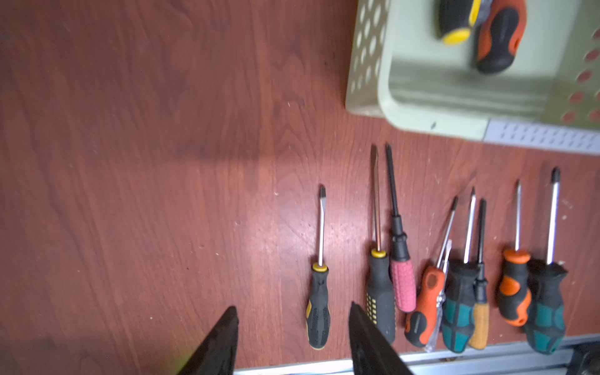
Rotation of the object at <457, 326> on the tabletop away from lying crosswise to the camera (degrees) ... 89
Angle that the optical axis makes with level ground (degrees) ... 76
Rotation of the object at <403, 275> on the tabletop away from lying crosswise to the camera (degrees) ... 79
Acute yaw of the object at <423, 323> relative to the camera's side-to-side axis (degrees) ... 80
